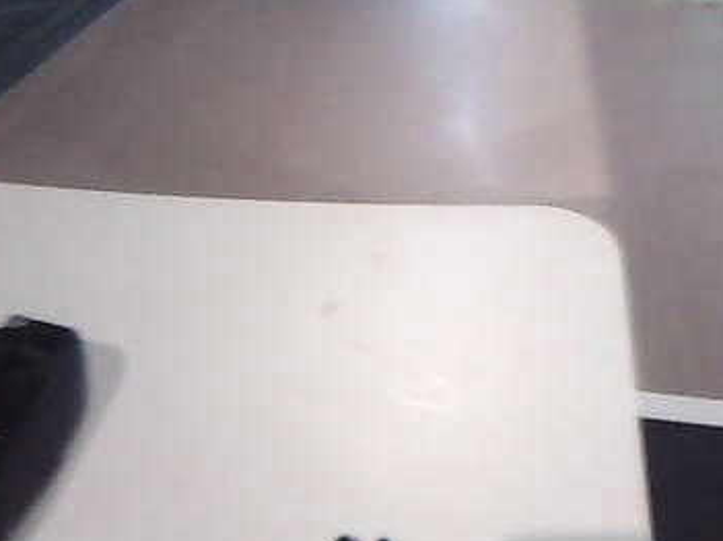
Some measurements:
Q: Need to know how much deeper the spot at pixel column 493, row 60 is than the spot at pixel column 281, row 217. Round it. Use a full sentence.
A: With the spot at pixel column 281, row 217 set to zero depth, the spot at pixel column 493, row 60 sits at 224 cm.
Q: The spot at pixel column 384, row 1 is how far from the spot at pixel column 713, row 163? Round it. Use a full sentence.
A: The distance of the spot at pixel column 713, row 163 from the spot at pixel column 384, row 1 is about 151 cm.
Q: Depth reading at the spot at pixel column 293, row 295? Round it. Use a full sentence.
A: In camera coordinates, the spot at pixel column 293, row 295 has a depth of 53 cm.
Q: Along the camera's depth axis, how much farther is the spot at pixel column 713, row 163 than the spot at pixel column 167, row 461? Round it. Use a full sentence.
A: Behind the spot at pixel column 167, row 461, at a greater camera distance, sits the spot at pixel column 713, row 163, by 183 cm.
Q: Quick one: depth of the spot at pixel column 419, row 500? Round it. Use a full sentence.
A: The picture puts the spot at pixel column 419, row 500 at a depth of 40 cm.
Q: From the spot at pixel column 167, row 461, how far is the spot at pixel column 293, row 295? Round it. Use a full sentence.
A: The distance from the spot at pixel column 167, row 461 to the spot at pixel column 293, row 295 is 13 cm.
